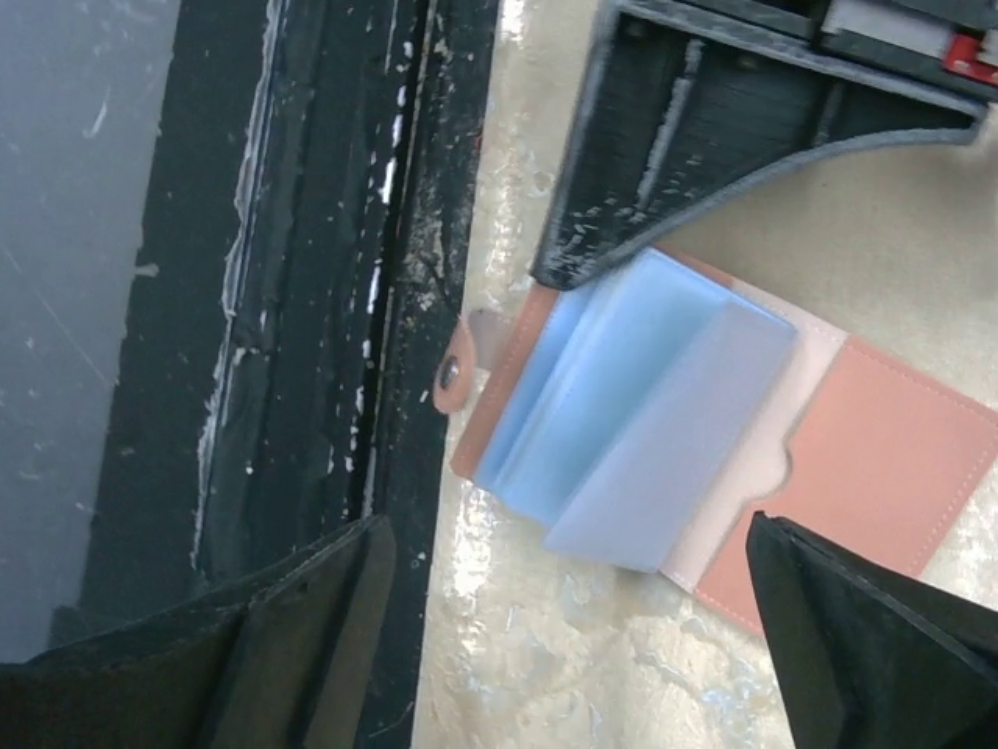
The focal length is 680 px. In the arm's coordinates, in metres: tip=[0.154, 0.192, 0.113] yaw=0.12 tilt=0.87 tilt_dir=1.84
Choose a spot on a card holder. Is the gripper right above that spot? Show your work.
Card holder: pixel (863, 451)
Going straight down, the gripper lands at: (604, 522)
Gap right in the picture ≈ 0.083 m
Gap up in the picture ≈ 0.022 m
Picture right, in the arm's axes = (cos(yaw), sin(yaw)) = (cos(0.12), sin(0.12)) = (0.993, 0.120)
Picture up, in the arm's axes = (-sin(yaw), cos(yaw)) = (-0.120, 0.993)
Move = gap right · picture right + gap up · picture up = 0.083 · (0.993, 0.120) + 0.022 · (-0.120, 0.993) = (0.080, 0.032) m
Goal = tip + move = (0.154, 0.192) + (0.080, 0.032) = (0.234, 0.224) m
Distance to move = √(0.080² + 0.032²) = 0.086 m
Lined up (within 0.02 m)? 0.086 ≥ 0.02, so no
